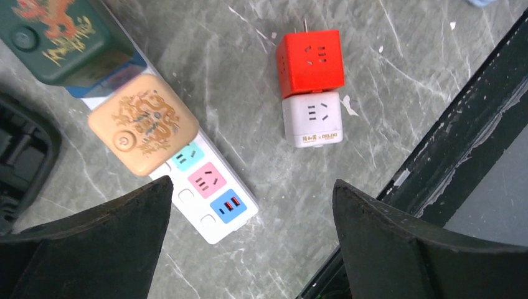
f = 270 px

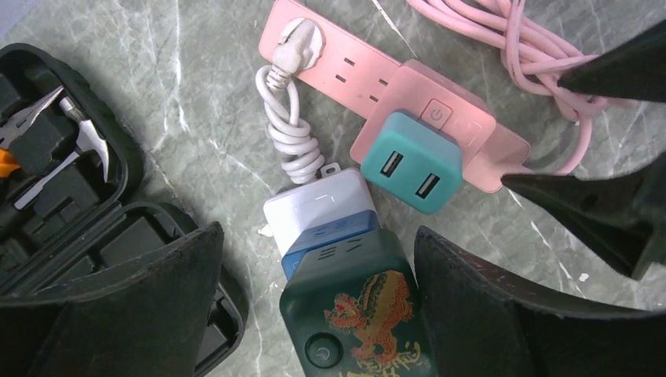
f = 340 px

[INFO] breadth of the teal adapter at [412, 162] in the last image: 4 centimeters
